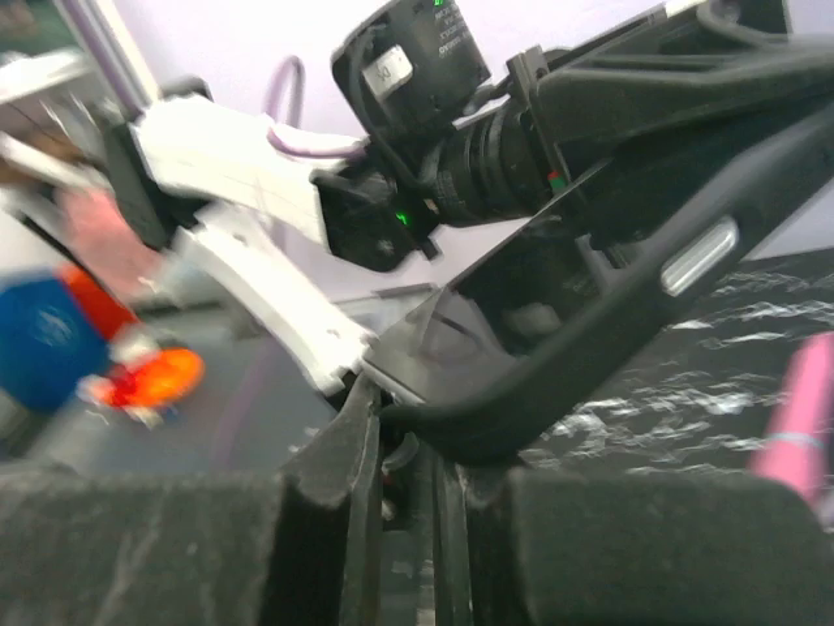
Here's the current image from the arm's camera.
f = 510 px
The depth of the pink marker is 42.6cm.
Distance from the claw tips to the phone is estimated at 6.9cm.
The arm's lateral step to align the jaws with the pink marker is 31.7cm right.
